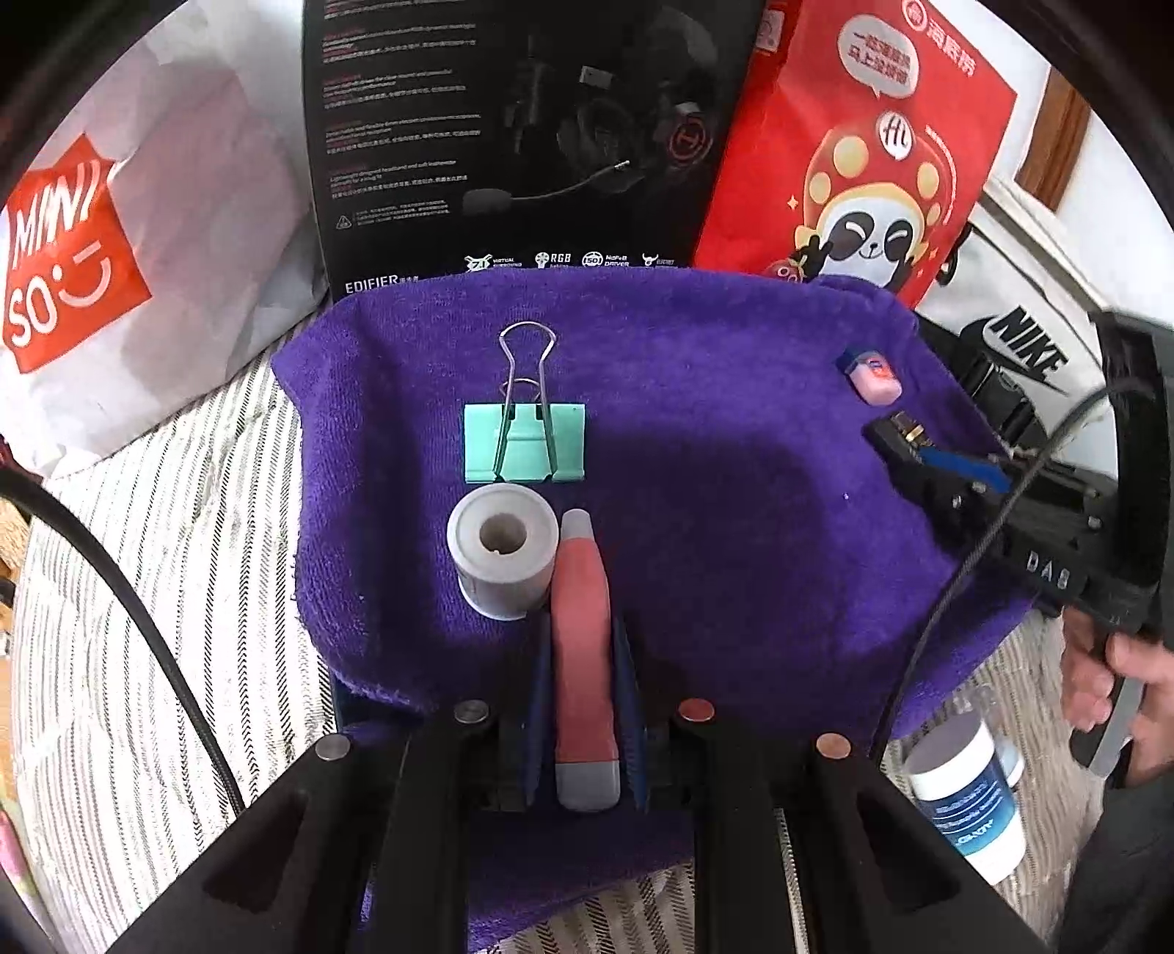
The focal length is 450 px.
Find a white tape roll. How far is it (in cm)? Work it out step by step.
Pixel: (503, 531)
Edge pixels: (446, 540), (554, 561)
Size in pixels = √((554 − 446)² + (561 − 540)²) = 110 px
Actual size ≈ 2.7 cm
Distance from the camera = focal length × actual size ÷ size in pixels = 450 × 2.7 ÷ 110 = 11.0 cm
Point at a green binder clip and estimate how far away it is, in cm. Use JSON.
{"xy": [515, 442], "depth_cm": 14.8}
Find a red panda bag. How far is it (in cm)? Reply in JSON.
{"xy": [841, 170], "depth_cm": 17.1}
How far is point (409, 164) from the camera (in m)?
0.147
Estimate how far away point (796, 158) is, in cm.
16.6
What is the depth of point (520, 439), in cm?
14.9
